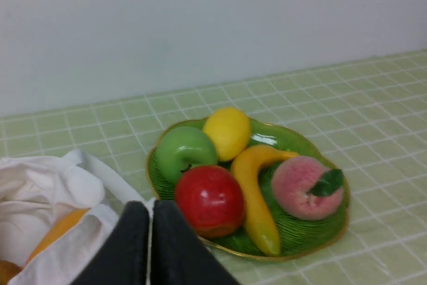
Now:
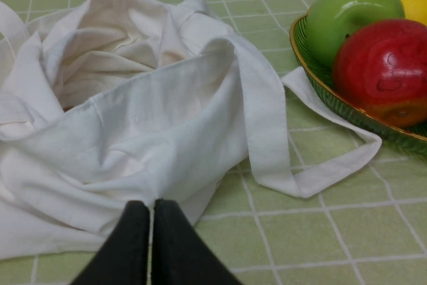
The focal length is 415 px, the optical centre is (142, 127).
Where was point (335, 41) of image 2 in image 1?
[175, 171]
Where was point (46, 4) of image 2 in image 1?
out of view
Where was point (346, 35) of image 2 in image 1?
[181, 170]
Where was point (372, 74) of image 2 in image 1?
[194, 206]
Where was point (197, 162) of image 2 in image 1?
out of view
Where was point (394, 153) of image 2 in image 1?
[218, 249]
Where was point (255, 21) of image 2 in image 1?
[124, 140]
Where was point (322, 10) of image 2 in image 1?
[164, 150]
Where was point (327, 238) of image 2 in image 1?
out of view
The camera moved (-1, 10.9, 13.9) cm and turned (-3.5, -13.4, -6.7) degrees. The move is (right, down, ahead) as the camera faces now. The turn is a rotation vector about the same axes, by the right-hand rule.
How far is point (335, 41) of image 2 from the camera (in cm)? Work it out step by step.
In image 1: (175, 171)
Lens distortion: small
With the camera's turn undone = (175, 171) rotated by (3.5, 13.4, 6.7) degrees = (272, 156)
Parallax in y = 156 − 41 = 115 px
Pixels from centre = 156 − 127 = 29 px
Depth = (focal length × move down − pixels from centre × move ahead) / parallax = (415 × 10.9 − 29 × 13.9) / 115 = (4523.5 − 403.1) / 115 = 4120.4 / 115 = 35.8 cm
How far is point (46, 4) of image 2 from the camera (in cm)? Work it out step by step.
In image 1: out of view, so can't triangulate
Depth by eye ≈ 51.6 cm
